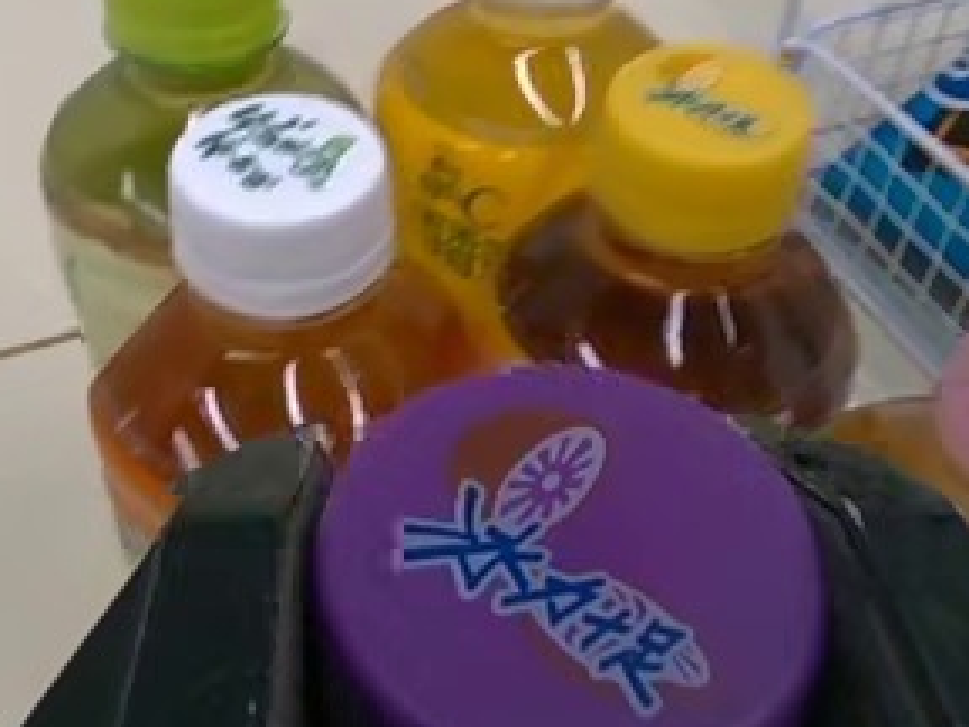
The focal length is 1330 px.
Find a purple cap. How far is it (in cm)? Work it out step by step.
Position in the image: (573, 620)
Endpoints: (321, 647), (822, 647)
Size in pixels = 822 − 321 = 501 px
Real size ≈ 2.8 cm
Distance = focal length × real size / size in pixels = 1330 × 2.8 / 501 = 7.4 cm
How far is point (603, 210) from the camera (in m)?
0.192
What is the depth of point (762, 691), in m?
0.071
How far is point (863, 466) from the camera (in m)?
0.084
